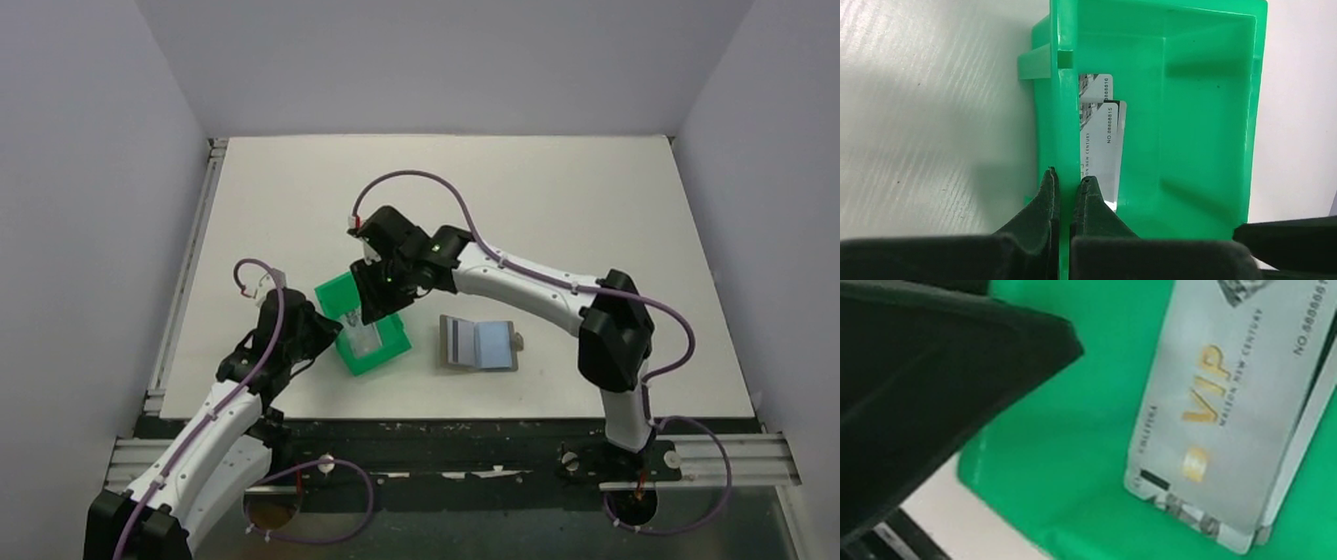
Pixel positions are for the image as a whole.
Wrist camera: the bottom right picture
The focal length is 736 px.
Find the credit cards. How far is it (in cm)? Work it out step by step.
Location: (1253, 377)
Edges: (1162, 325), (1336, 383)
Apparent span = √((1336 − 1162)² + (383 − 325)²) = 183 px
Physical span ≈ 6.3 cm
Distance from the camera = focal length × physical span ÷ apparent span = 736 × 6.3 ÷ 183 = 25.3 cm
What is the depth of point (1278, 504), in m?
0.261
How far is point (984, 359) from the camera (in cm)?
18.1
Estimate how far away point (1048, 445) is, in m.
0.232
